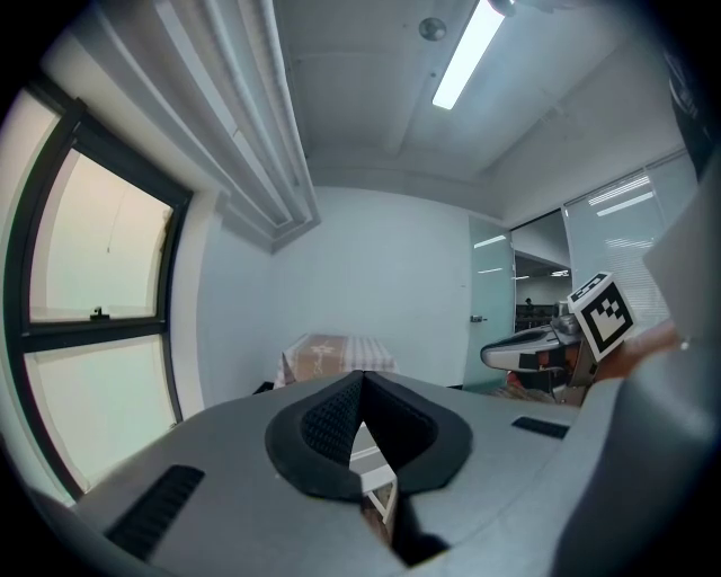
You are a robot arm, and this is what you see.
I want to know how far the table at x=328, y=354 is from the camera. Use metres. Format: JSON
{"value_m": 1.160}

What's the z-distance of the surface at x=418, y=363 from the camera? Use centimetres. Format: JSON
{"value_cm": 184.5}

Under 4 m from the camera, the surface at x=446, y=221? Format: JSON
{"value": true}

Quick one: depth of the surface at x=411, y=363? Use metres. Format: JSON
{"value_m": 1.837}

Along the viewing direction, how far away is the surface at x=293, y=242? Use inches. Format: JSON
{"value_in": 73.2}

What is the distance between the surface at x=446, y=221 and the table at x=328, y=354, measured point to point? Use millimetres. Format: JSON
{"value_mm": 2117}

